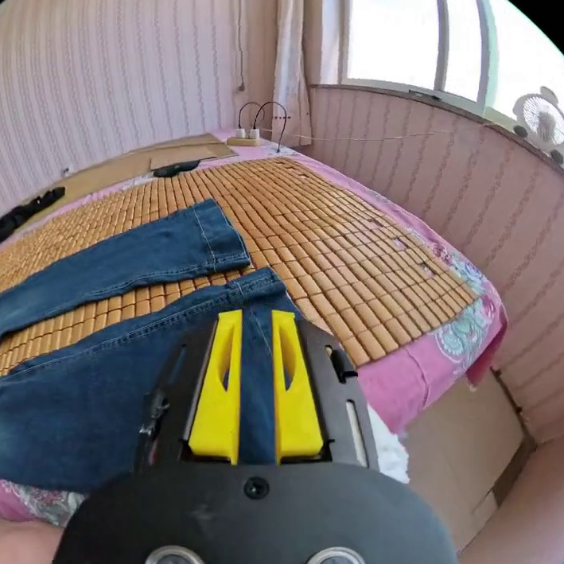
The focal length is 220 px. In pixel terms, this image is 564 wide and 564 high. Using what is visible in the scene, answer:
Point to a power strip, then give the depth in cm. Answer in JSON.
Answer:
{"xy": [244, 141], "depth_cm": 104.8}

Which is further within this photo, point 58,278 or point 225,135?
point 225,135

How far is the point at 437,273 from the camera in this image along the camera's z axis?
1.248ft

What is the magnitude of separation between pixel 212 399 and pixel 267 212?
47.0 cm

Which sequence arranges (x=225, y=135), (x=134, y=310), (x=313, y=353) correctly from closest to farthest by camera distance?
(x=313, y=353)
(x=134, y=310)
(x=225, y=135)

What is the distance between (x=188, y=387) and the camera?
0.067 meters

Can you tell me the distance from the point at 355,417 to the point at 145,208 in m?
0.666

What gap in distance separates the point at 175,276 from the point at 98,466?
28.0 centimetres

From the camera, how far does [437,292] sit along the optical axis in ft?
1.116

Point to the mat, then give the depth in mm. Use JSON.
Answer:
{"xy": [320, 226], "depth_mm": 461}

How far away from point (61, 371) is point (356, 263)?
481 millimetres

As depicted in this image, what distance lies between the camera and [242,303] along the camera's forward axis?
0.277 m

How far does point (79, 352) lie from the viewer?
20.8 centimetres

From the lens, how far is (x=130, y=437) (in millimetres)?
153

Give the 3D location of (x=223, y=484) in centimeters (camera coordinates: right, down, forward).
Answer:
(-1.3, 4.7, 3.7)

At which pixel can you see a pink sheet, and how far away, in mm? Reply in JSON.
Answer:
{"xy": [431, 369], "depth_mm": 242}

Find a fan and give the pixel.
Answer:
(542, 118)

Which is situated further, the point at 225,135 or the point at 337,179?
the point at 225,135

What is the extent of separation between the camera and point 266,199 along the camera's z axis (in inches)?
21.41

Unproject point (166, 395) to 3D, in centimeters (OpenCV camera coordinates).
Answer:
(-4.0, 3.9, 6.3)

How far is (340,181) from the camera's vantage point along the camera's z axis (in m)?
0.676
